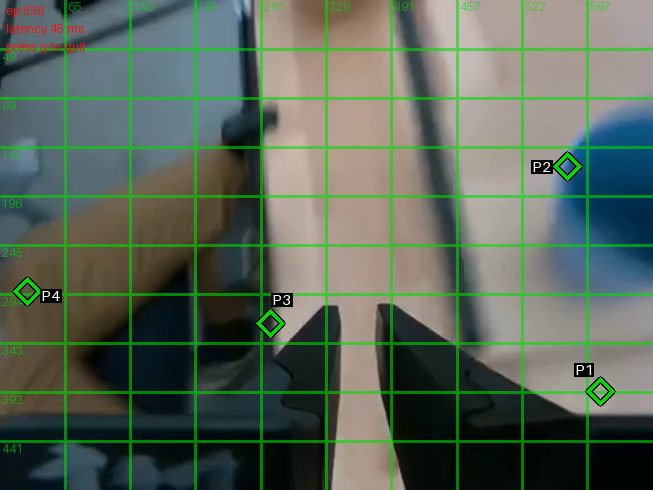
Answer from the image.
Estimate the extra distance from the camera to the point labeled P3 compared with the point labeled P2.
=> 6.8 inches.
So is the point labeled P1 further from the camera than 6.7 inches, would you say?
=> Yes.
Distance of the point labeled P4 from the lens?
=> 23.8 inches.
